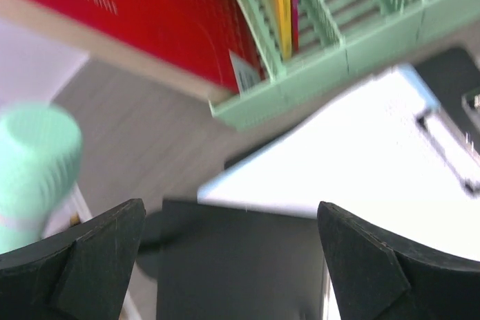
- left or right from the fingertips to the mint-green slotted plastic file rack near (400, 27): right
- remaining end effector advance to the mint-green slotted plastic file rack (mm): 226
